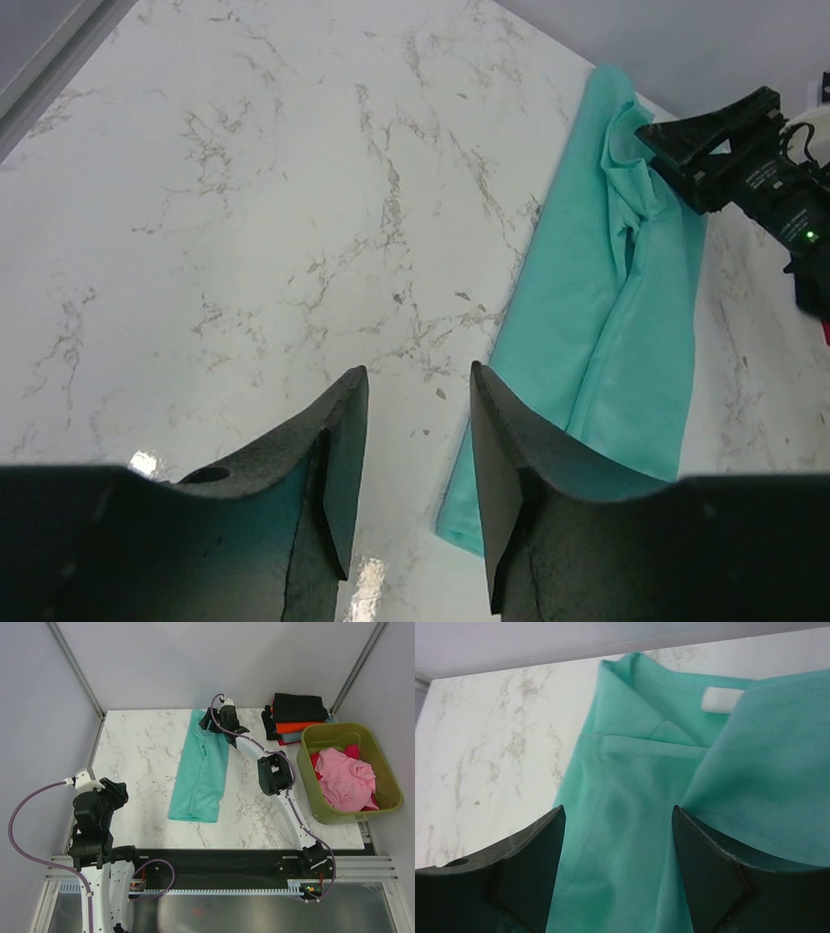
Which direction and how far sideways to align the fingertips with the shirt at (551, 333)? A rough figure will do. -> Approximately 5 in to the right.
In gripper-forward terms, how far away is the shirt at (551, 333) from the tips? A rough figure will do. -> About 8 in, forward only.
